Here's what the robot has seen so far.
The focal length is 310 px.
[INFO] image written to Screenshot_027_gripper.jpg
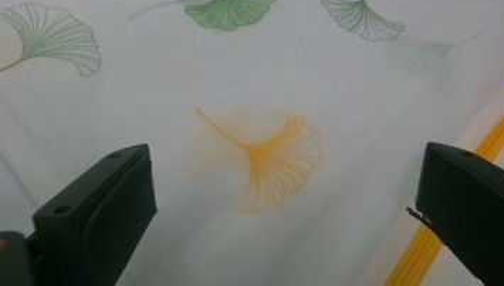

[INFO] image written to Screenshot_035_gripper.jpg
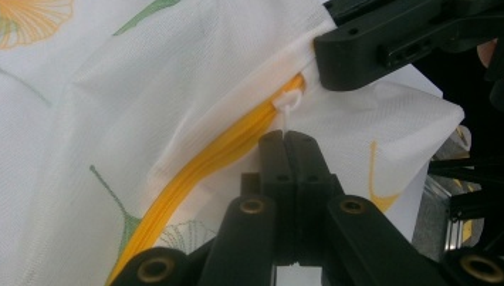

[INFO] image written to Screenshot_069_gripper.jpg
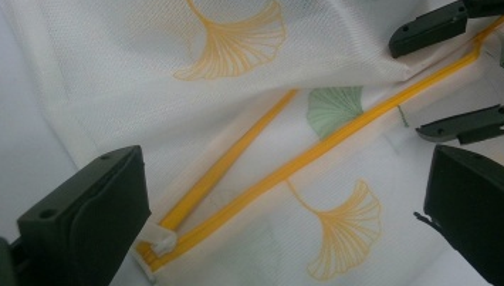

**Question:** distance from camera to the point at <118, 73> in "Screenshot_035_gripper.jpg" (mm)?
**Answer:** It's about 132 mm away.

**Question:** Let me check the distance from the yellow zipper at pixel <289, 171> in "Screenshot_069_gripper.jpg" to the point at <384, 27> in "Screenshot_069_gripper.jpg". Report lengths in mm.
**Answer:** About 113 mm.

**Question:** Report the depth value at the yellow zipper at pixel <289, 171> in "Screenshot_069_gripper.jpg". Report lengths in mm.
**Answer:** Depth: 157 mm.

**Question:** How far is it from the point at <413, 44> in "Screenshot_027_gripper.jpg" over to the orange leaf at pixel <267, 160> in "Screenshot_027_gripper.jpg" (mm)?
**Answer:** I get 127 mm.

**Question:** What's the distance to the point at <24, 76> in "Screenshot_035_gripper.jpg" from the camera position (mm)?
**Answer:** Its depth is about 150 mm.

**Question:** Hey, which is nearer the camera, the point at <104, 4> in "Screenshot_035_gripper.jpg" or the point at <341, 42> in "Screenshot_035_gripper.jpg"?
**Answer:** The point at <341, 42> in "Screenshot_035_gripper.jpg" sits closer.

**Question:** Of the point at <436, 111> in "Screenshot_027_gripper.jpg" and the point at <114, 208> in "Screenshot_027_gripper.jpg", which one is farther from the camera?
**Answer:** It would be the point at <436, 111> in "Screenshot_027_gripper.jpg".

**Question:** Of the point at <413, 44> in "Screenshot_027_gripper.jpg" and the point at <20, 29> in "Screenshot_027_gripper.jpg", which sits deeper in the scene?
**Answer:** the point at <413, 44> in "Screenshot_027_gripper.jpg"

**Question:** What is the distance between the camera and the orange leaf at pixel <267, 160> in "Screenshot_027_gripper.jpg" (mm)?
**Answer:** Roughly 149 mm.

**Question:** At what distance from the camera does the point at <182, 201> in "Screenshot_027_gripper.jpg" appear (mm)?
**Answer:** It's about 136 mm away.

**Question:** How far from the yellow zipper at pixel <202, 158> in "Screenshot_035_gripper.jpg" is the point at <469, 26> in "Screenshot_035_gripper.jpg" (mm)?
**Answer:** Roughly 109 mm in a straight line.

